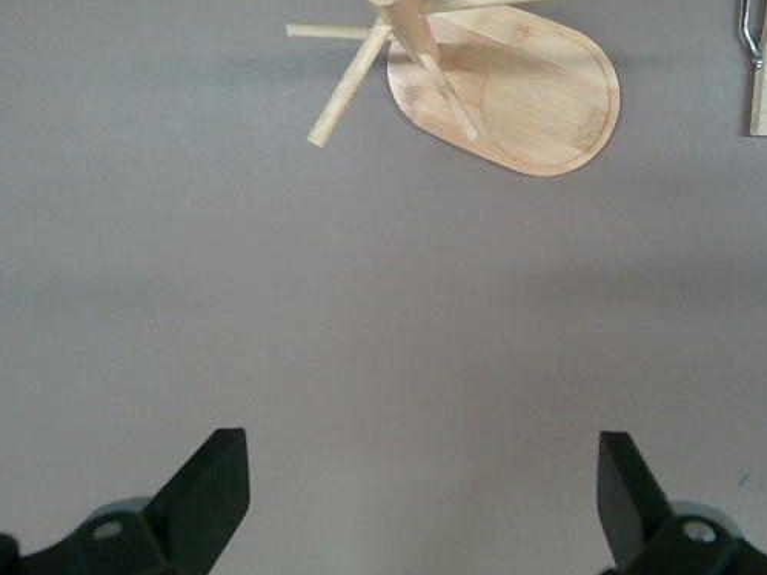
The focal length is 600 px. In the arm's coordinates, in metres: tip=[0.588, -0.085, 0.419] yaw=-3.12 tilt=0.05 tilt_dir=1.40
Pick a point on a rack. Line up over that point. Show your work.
Rack: pixel (504, 91)
Spot straight below the gripper: (453, 244)
Offset right in the picture ≈ 0.050 m
Offset up in the picture ≈ 0.145 m
Picture right, in the arm's axes = (cos(yaw), sin(yaw)) = (cos(-3.12), sin(-3.12)) = (-1.000, -0.022)
Picture up, in the arm's axes = (-sin(yaw), cos(yaw)) = (0.022, -1.000)
Move = offset right × picture right + offset up × picture up = 0.050 × (-1.000, -0.022) + 0.145 × (0.022, -1.000) = (-0.047, -0.146) m
New position = tip + move = (0.588, -0.085) + (-0.047, -0.146) = (0.541, -0.231) m
Length of the move = √((-0.047)² + (-0.146)²) = 0.153 m
Lined up before the move (within 0.02 m)? 0.153 ≥ 0.02, so no
